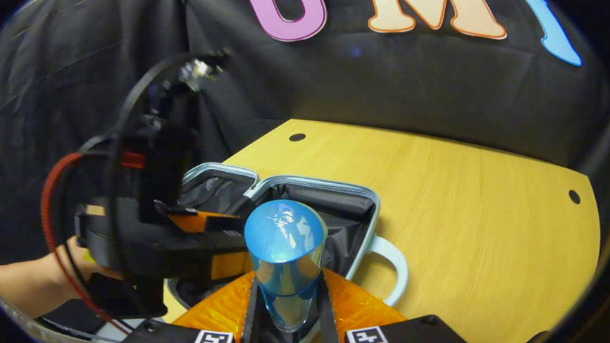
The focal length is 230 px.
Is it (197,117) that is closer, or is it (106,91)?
(106,91)

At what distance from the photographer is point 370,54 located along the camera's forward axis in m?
0.532

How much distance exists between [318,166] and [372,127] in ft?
0.888

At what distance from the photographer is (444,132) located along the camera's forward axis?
0.567m

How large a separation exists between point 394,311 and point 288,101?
2.729 feet

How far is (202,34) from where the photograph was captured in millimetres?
768

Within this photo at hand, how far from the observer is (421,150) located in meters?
0.561

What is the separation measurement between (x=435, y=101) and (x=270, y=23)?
589 millimetres

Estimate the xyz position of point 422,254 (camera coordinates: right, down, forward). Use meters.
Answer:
(0.194, 0.151, 0.311)

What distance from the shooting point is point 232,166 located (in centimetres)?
52.0

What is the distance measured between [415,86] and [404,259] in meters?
0.508

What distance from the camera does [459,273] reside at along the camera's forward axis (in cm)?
25.8

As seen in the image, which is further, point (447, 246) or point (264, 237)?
point (447, 246)

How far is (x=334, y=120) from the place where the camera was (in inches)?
30.40

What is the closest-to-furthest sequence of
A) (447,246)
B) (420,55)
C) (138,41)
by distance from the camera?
(447,246), (420,55), (138,41)

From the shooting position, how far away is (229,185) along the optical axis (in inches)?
19.96

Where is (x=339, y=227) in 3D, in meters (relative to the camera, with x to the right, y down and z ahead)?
(0.062, 0.114, 0.391)
